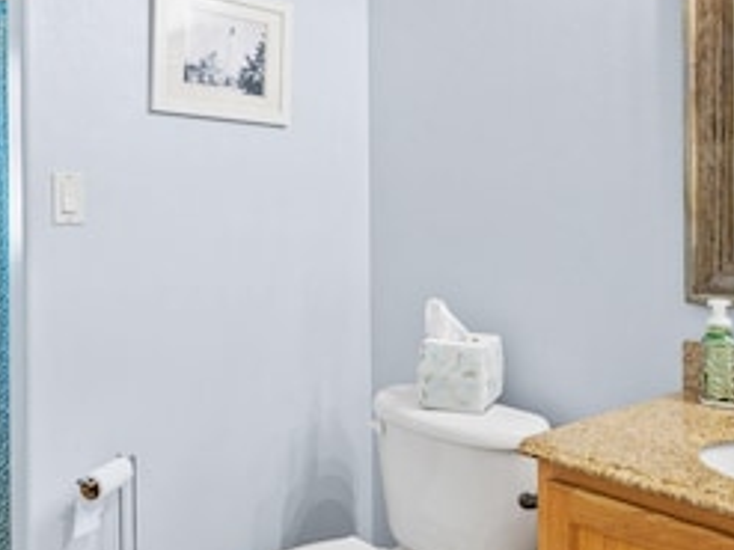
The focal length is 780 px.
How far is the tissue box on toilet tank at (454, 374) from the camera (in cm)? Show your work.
Edge pixels: (416, 373), (503, 373)
True size ≈ 19.7 cm
Size in pixels = 503 - 416 = 87 px
Distance from the camera = focal length * true size / size in pixels = 780 * 19.7 / 87 = 176.6 cm
